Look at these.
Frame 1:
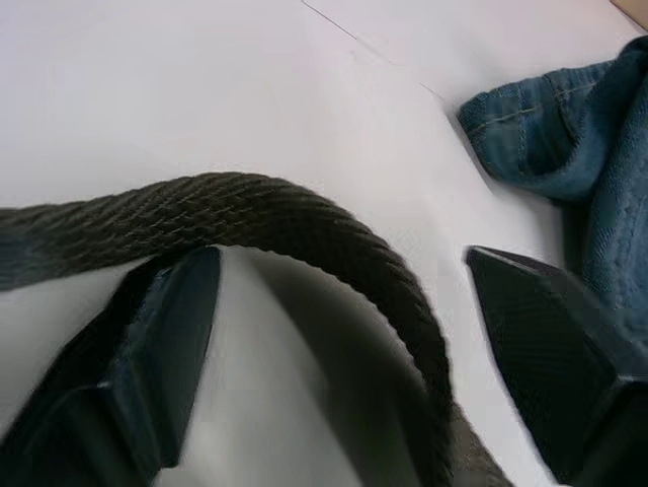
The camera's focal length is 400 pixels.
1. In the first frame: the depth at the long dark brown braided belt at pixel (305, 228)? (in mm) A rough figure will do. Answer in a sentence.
The long dark brown braided belt at pixel (305, 228) appears at a camera distance of 86 mm.
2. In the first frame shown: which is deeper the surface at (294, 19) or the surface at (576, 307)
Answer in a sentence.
Of the surface at (294, 19) and the surface at (576, 307), the more remote from the camera is the surface at (294, 19).
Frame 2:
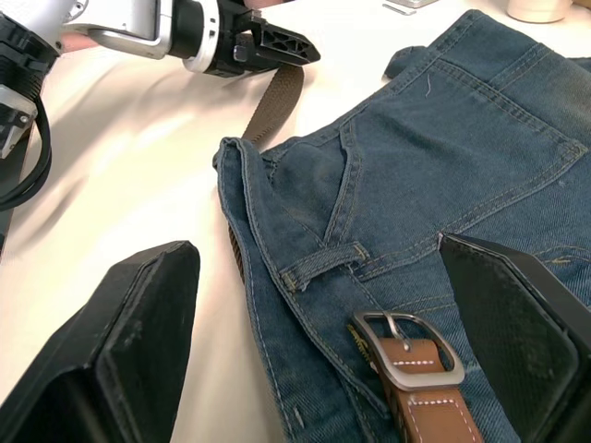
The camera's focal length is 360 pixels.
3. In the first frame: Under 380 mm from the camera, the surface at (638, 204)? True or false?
True
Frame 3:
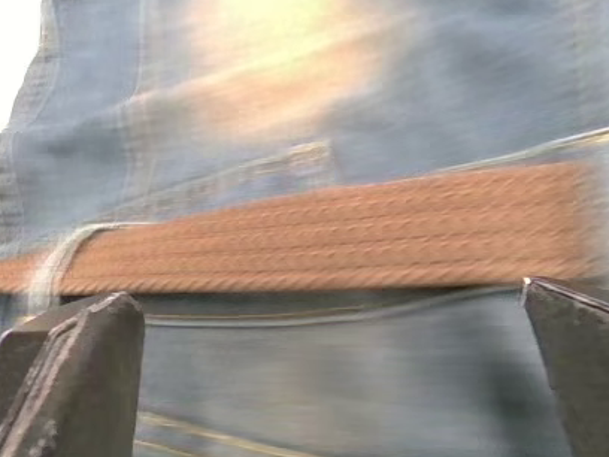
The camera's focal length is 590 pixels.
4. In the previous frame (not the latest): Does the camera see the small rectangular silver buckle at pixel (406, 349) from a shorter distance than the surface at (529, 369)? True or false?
False
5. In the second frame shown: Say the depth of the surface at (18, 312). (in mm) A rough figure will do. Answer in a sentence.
The distance between the lens and the surface at (18, 312) is 229 mm.
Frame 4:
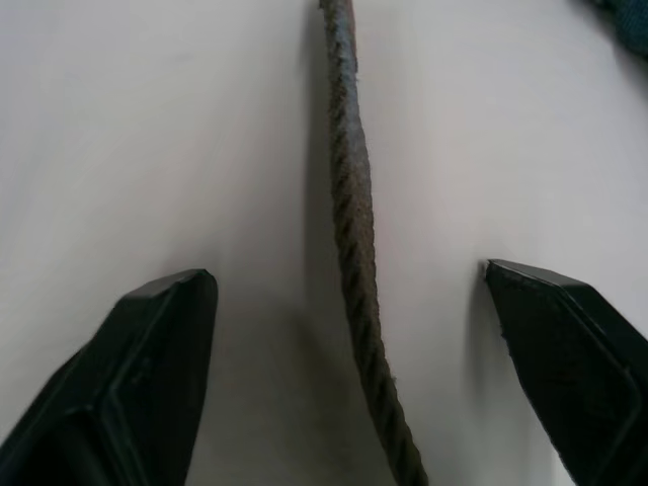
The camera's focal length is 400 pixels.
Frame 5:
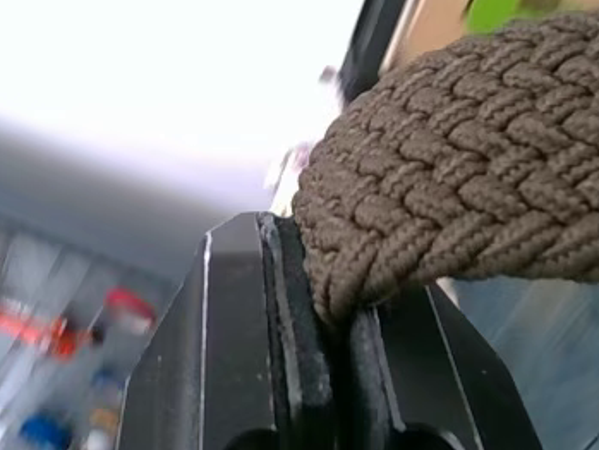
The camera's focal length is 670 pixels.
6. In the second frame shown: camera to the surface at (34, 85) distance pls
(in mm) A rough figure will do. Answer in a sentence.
Looking through the camera, the surface at (34, 85) is about 250 mm away.
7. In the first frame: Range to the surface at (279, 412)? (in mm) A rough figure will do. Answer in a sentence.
The surface at (279, 412) sits 90 mm from the camera.
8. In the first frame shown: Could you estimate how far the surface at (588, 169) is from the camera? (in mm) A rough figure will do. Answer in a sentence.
Looking through the camera, the surface at (588, 169) is about 161 mm away.
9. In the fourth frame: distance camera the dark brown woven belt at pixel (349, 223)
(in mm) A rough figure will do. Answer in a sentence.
The estimated depth of the dark brown woven belt at pixel (349, 223) from the camera is 77 mm.
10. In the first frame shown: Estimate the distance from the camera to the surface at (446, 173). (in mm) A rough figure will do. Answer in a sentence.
The picture puts the surface at (446, 173) at a depth of 152 mm.
